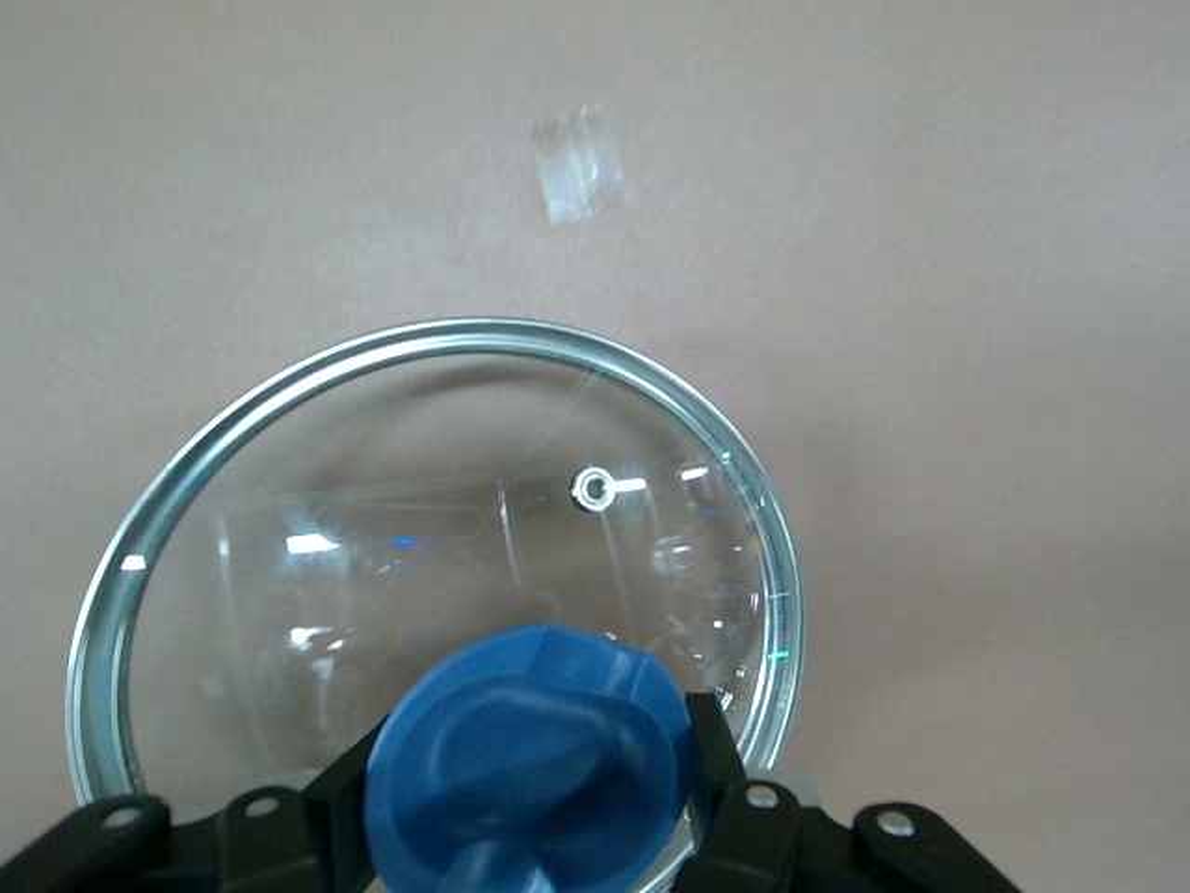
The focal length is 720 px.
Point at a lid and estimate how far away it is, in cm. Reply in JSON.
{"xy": [432, 488], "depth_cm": 18.8}
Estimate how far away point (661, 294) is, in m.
0.22
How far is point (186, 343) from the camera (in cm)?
20.5
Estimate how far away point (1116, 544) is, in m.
0.25
